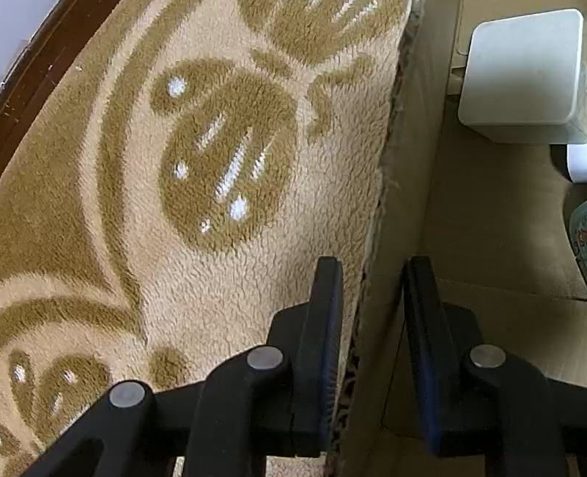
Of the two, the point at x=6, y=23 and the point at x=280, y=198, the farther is the point at x=6, y=23.
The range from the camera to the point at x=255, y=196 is 21.2 centimeters.
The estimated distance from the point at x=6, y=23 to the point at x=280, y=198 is 96.0 centimeters.
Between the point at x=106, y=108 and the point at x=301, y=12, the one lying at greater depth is the point at x=106, y=108.
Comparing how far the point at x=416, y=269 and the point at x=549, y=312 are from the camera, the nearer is the point at x=416, y=269.
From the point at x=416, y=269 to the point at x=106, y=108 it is 22.6 centimeters.
